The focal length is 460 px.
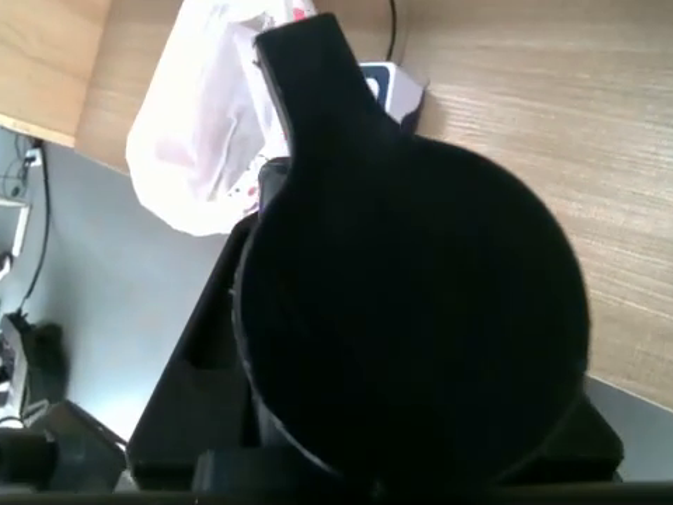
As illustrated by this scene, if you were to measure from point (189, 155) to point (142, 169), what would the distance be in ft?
0.237

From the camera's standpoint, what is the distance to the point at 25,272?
2521 mm

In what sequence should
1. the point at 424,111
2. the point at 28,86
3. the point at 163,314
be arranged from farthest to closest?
the point at 163,314 → the point at 28,86 → the point at 424,111

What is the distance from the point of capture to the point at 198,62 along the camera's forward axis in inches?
23.28

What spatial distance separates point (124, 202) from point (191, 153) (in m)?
1.655

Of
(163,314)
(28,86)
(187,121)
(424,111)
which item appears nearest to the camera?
(424,111)

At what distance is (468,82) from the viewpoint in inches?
17.89

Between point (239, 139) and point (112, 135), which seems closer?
point (239, 139)

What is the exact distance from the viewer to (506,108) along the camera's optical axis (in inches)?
16.98

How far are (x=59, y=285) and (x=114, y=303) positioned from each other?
539mm

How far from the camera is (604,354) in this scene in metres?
0.370

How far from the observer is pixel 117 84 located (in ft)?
2.713

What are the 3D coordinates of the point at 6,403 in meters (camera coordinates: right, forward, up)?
(-1.675, 2.158, -0.766)

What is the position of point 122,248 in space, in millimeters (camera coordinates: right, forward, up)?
(-988, 2019, 17)

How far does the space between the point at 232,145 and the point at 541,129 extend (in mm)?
390

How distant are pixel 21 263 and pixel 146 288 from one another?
1.291 m

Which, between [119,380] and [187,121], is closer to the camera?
[187,121]

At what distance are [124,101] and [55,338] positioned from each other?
1.910 metres

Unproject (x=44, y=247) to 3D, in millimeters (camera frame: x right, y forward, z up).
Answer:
(-1660, 2438, 29)

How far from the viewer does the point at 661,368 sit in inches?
13.83

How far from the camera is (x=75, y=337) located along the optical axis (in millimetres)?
2127

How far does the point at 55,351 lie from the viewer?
2.199 meters

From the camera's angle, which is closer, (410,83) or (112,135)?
(410,83)
